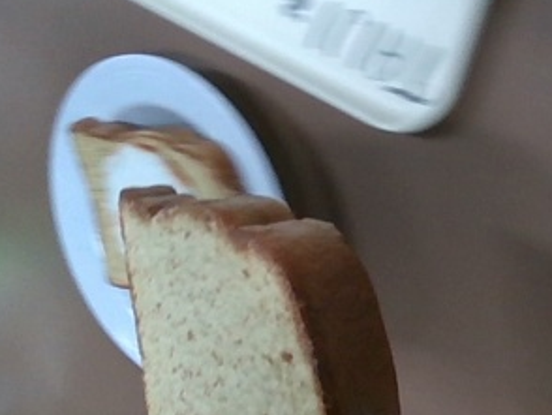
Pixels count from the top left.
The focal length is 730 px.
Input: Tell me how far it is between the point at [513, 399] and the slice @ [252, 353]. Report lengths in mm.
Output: 241 millimeters
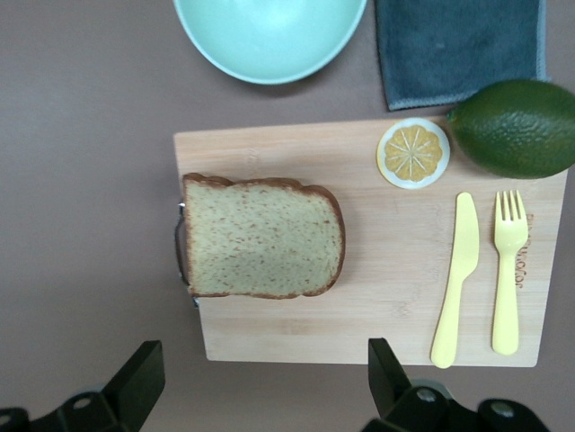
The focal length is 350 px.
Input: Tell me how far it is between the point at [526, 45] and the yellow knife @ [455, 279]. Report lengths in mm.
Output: 196 millimeters
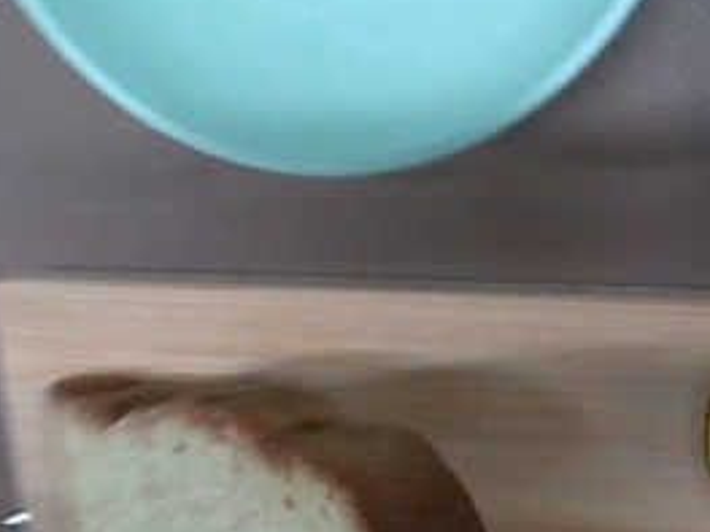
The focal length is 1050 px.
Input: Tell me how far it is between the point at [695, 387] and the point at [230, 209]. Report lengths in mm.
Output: 118 millimeters
